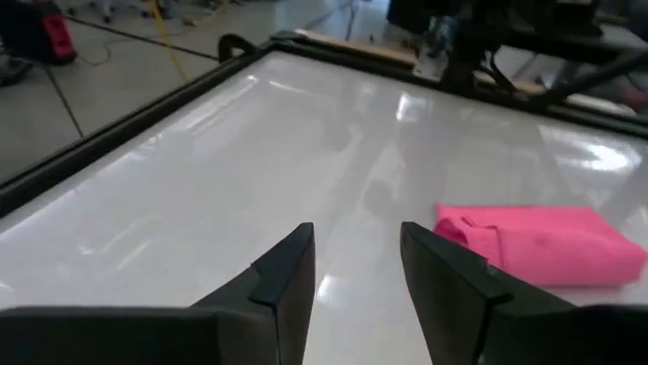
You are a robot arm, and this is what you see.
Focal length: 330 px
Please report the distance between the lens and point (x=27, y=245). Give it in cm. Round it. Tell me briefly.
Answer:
Point (x=27, y=245) appears at a camera distance of 27cm.
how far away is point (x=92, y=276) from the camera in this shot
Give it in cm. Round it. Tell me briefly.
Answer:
Judging by eye, point (x=92, y=276) is 26cm from the camera.
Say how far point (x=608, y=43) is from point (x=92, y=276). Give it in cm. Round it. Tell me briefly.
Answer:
Taking depth into account, point (x=608, y=43) and point (x=92, y=276) are 95cm apart.
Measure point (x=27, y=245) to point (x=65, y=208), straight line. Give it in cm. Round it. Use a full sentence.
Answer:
The vector from point (x=27, y=245) to point (x=65, y=208) has a length of 5cm.
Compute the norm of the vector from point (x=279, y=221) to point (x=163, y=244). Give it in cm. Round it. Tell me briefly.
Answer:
Measured in 3D, the distance from point (x=279, y=221) to point (x=163, y=244) is 11cm.
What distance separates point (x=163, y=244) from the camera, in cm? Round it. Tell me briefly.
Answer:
Point (x=163, y=244) sits 29cm from the camera.
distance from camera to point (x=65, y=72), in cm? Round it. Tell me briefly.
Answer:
The z-distance from the camera to point (x=65, y=72) is 229cm.
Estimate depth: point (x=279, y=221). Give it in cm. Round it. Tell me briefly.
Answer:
Point (x=279, y=221) has a depth from the camera of 33cm.
